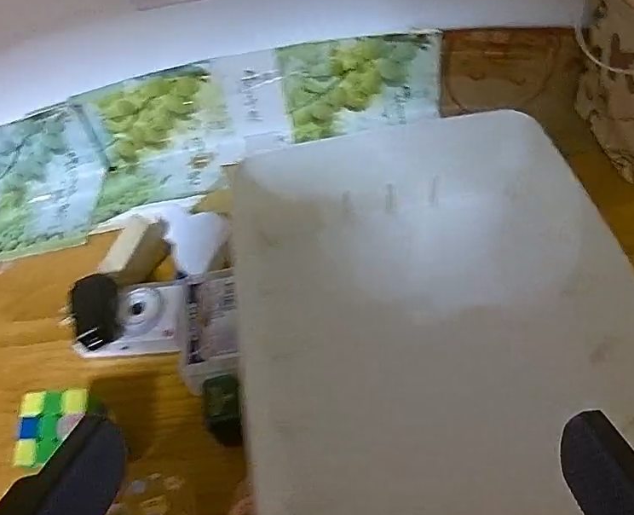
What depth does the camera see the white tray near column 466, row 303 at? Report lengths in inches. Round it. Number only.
15
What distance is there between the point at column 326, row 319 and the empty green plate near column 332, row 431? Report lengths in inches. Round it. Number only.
can't see any empty green plate
